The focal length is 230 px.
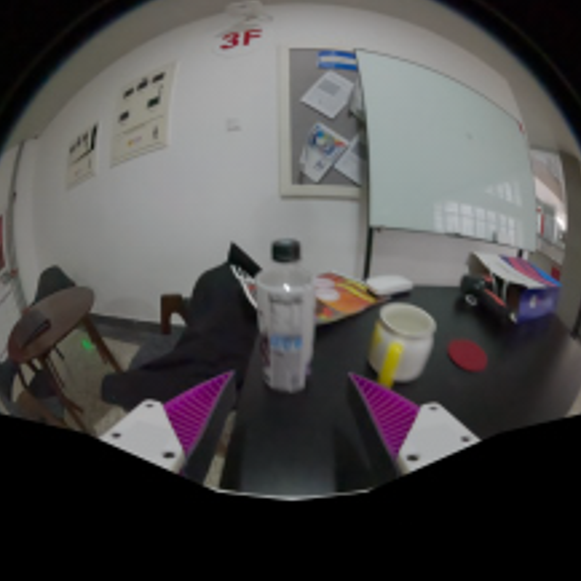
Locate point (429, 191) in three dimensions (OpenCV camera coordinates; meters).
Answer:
(0.551, -0.392, 0.746)

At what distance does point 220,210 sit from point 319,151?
0.643 metres

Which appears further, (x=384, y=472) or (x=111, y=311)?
(x=111, y=311)

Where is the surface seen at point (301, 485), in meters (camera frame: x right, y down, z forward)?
(0.010, 0.191, 0.166)

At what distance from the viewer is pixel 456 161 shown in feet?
2.240

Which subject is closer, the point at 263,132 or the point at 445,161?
the point at 445,161

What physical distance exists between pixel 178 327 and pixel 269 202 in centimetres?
110.7

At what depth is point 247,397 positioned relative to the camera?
0.911 feet

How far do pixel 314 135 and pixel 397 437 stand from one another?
1.302m

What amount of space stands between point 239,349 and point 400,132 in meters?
0.949

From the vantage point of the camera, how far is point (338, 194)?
1.153 metres

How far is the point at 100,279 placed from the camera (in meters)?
1.519

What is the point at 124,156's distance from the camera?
3.575 feet

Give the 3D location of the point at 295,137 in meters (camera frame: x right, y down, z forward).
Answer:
(0.027, -0.804, 1.046)

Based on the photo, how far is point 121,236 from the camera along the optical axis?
1.348 metres

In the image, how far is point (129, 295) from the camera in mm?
1549

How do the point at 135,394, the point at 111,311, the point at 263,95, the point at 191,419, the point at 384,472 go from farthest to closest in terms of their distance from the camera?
the point at 111,311 → the point at 263,95 → the point at 135,394 → the point at 191,419 → the point at 384,472

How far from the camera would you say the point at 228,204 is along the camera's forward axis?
1.238 meters

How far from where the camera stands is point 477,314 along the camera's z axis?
440 mm

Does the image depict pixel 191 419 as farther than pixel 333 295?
No

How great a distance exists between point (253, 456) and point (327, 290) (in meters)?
0.424

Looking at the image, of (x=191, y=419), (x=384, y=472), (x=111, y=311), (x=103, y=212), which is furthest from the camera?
(x=111, y=311)

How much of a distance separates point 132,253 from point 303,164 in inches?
51.39
